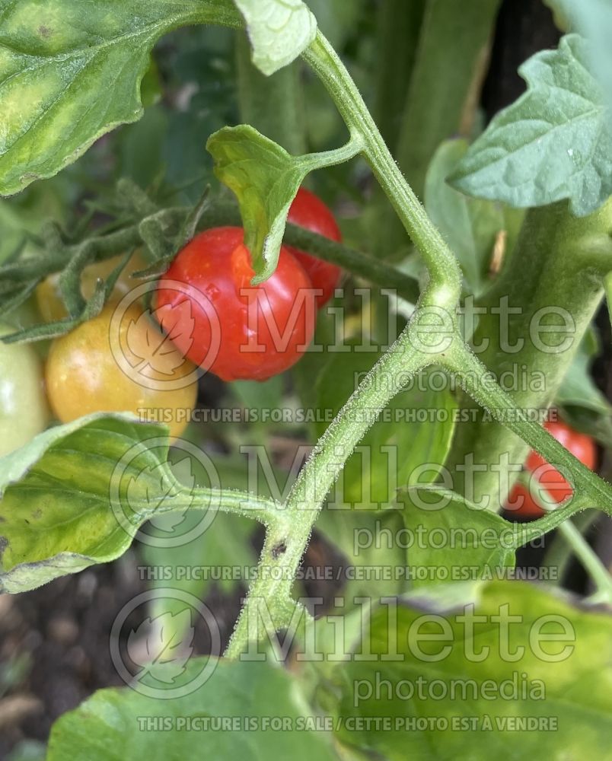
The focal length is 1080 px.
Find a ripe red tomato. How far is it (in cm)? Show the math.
Location: (234, 308)
Endpoints: (167, 270), (306, 348)
Apparent size = sqrt((306 - 167)**2 + (348 - 270)**2) = 159 px
Physical size ~ 3.0 cm
Depth = focal length * physical size / apparent size = 1080 * 3.0 / 159 = 20.4 cm
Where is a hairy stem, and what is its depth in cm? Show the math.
Location: (321, 485)
Endpoints: (227, 656), (408, 327)
Apparent size = sqrt((408 - 227)**2 + (656 - 327)**2) = 376 px
Physical size ~ 5.8 cm
Depth = focal length * physical size / apparent size = 1080 * 5.8 / 376 = 16.7 cm
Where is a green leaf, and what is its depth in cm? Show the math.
Location: (464, 537)
Endpoints: (409, 536), (577, 511)
Apparent size = sqrt((577 - 409)**2 + (536 - 511)**2) = 170 px
Physical size ~ 2.8 cm
Depth = focal length * physical size / apparent size = 1080 * 2.8 / 170 = 17.8 cm
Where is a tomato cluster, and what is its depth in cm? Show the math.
Location: (176, 335)
Endpoints: (0, 410), (340, 237)
Apparent size = sqrt((340 - 0)**2 + (410 - 237)**2) = 381 px
Physical size ~ 7.3 cm
Depth = focal length * physical size / apparent size = 1080 * 7.3 / 381 = 20.7 cm
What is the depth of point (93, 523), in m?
0.175
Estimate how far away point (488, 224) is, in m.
0.230
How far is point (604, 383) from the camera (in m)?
0.262
